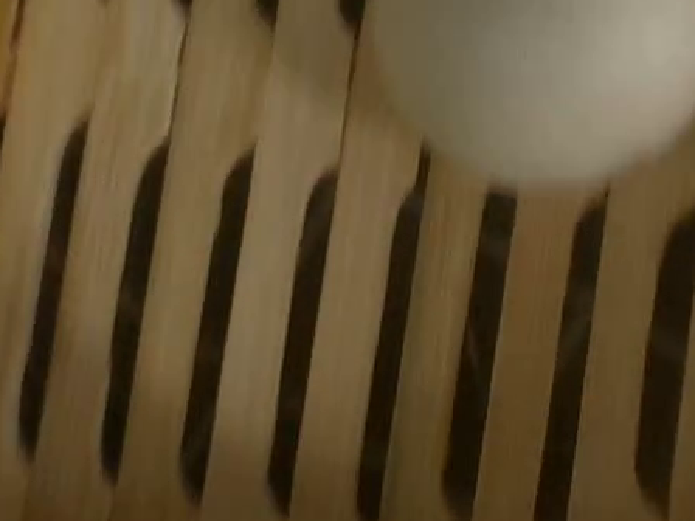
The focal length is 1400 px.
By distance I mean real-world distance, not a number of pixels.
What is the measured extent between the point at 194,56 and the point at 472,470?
8.0 cm

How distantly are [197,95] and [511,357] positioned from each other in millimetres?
65

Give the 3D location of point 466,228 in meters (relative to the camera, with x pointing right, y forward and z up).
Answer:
(0.018, 0.220, 0.005)

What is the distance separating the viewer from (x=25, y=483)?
22.3cm

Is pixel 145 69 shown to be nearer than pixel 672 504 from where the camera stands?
No

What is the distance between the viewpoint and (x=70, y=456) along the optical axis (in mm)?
223

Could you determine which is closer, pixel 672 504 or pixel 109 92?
pixel 672 504

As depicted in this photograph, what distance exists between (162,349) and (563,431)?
64 mm

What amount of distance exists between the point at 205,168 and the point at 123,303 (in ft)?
0.09

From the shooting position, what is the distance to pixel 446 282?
0.22m

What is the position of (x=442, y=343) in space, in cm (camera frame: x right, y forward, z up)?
(1.5, 21.8, -1.3)

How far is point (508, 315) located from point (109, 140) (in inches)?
2.76

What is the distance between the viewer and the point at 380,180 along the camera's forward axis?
22.3cm

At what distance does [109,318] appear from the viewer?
22.4 cm

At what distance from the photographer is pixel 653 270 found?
8.42 inches

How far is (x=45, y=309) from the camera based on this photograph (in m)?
0.23

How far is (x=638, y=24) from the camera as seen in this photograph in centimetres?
20.5

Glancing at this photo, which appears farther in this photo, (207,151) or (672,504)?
(207,151)

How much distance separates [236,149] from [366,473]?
2.20 inches

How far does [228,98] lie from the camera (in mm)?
227

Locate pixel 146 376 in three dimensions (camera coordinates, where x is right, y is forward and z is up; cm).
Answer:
(-3.2, 22.2, -1.8)
